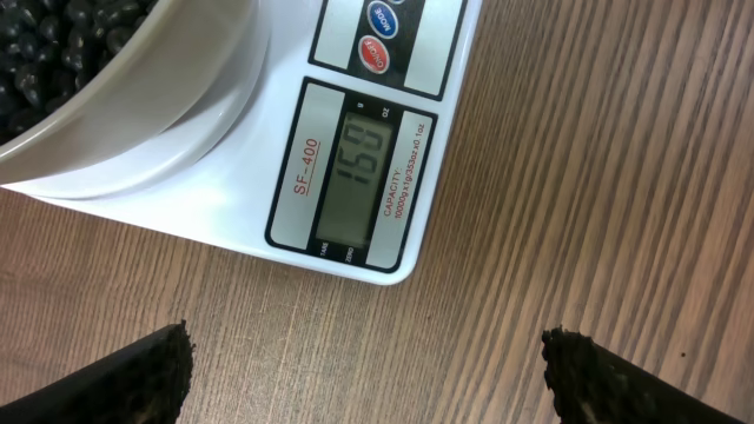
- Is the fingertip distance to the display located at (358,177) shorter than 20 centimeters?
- Yes
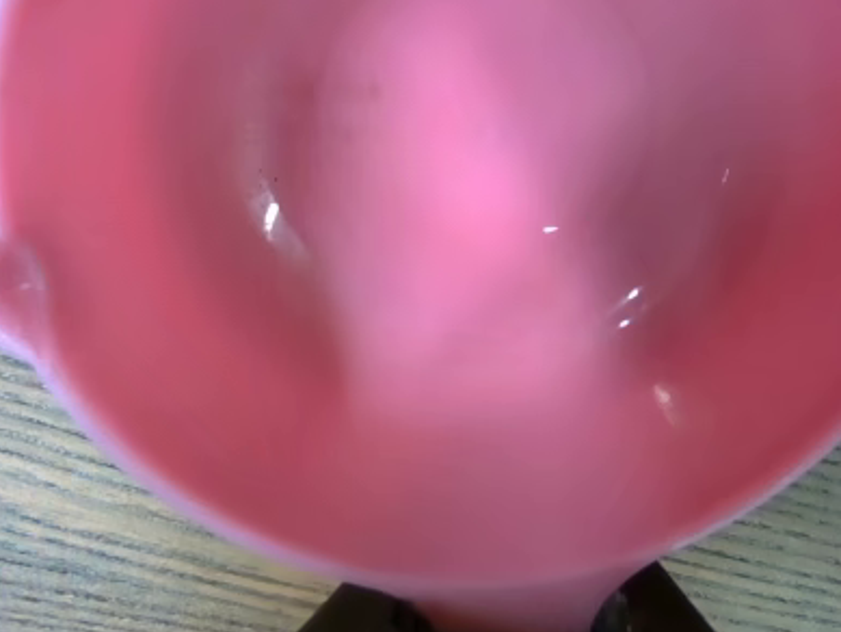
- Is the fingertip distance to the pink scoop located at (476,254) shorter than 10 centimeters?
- Yes
